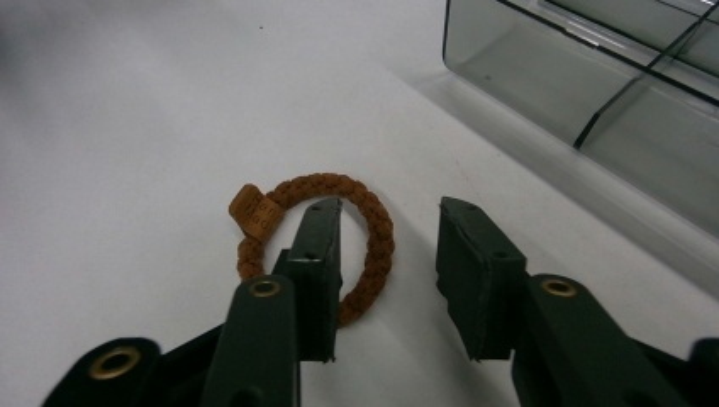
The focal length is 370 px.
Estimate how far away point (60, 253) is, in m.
0.135
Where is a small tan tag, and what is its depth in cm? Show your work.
Pixel: (255, 212)
Opposite edges: (236, 198), (273, 229)
Size in pixels = sqrt((273 - 236)^2 + (229 - 198)^2) = 48 px
Physical size ≈ 1.7 cm
Distance = focal length * physical size / size in pixels = 370 * 1.7 / 48 = 13.1 cm
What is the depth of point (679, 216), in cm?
11.6
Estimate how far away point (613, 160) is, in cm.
12.3
